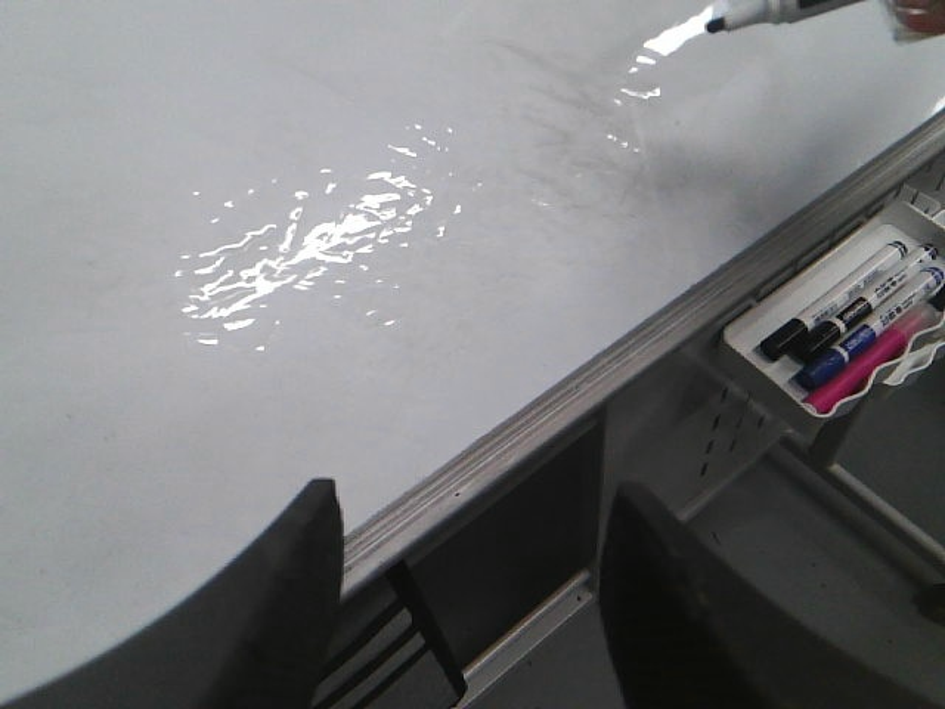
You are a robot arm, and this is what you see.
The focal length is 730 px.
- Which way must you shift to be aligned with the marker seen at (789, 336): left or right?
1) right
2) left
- 1
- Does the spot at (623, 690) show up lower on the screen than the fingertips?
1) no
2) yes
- 2
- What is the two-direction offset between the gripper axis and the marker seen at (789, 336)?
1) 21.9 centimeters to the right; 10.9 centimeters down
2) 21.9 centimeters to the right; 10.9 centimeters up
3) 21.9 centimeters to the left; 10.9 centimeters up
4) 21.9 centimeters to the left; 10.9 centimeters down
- 1
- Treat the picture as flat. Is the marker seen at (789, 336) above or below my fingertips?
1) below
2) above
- 2
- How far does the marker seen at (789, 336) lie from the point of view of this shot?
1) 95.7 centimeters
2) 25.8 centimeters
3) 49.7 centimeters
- 3
